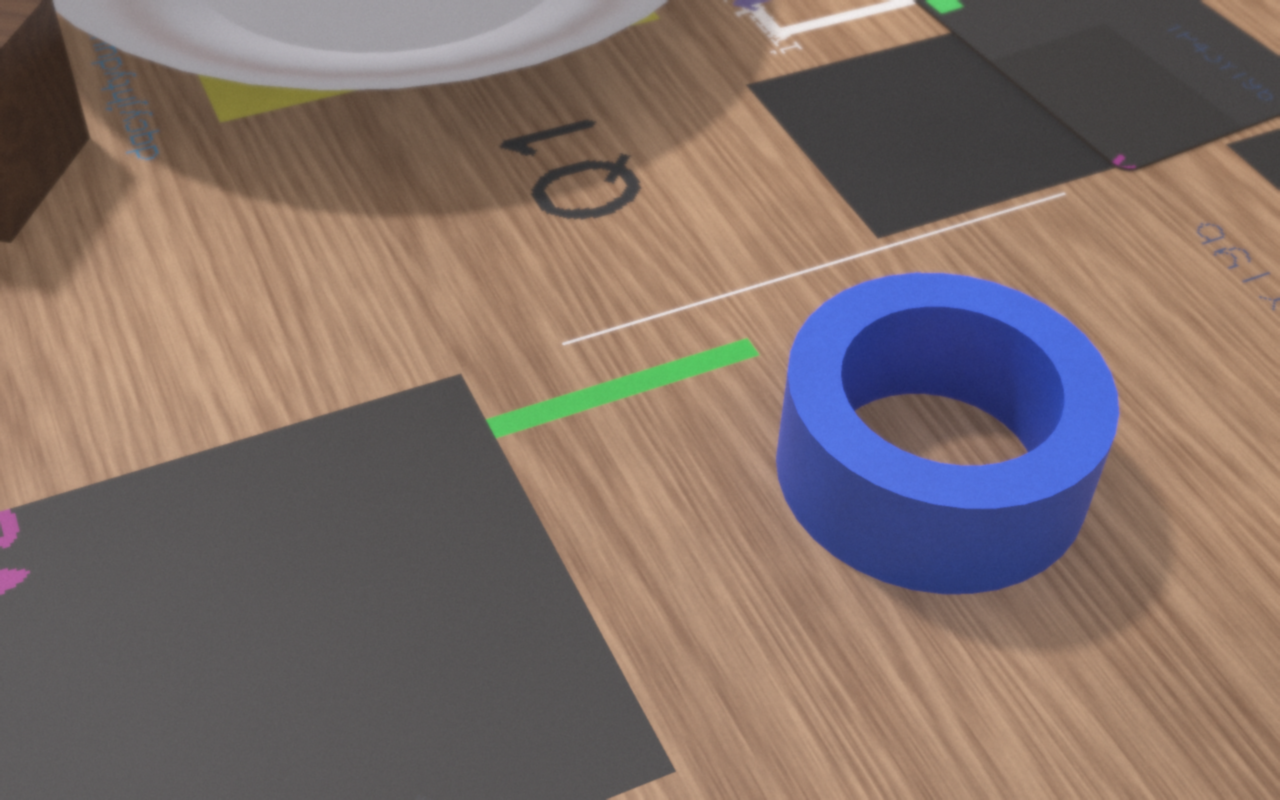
the spot at [131, 126] z distance from camera: 30 cm
Euclidean the spot at [995, 413]–the spot at [983, 28]: 11 cm
nearest to cam (the spot at [1146, 83]|the spot at [995, 413]): the spot at [995, 413]
the spot at [1, 288] z distance from camera: 26 cm
the spot at [1127, 41] depth value: 32 cm
